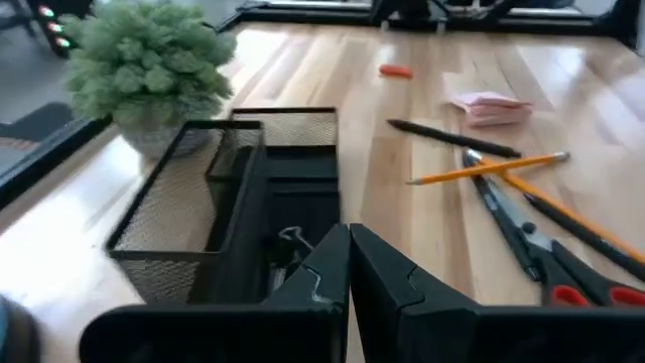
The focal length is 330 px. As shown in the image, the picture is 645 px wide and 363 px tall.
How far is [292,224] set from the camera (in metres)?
0.250

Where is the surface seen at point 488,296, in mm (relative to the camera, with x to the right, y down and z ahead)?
(113, 77, 223)

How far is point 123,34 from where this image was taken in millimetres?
270

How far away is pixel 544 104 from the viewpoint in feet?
1.368

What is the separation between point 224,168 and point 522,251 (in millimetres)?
229

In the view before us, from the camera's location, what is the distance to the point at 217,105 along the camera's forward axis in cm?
31.9

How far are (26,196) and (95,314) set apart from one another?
17.1 cm

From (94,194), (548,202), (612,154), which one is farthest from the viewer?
(612,154)

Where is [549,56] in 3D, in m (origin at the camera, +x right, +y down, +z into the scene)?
(0.372, -0.210, 0.533)

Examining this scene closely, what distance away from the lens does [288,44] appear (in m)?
0.596

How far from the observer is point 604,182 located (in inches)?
12.08

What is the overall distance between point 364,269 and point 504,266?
0.673 feet

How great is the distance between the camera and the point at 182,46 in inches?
11.37

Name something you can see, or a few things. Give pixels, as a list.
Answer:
- organizer (263,192)

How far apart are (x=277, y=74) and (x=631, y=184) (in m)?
0.446

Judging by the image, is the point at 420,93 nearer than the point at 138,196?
No

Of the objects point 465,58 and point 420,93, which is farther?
point 465,58

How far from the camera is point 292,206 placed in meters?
0.249
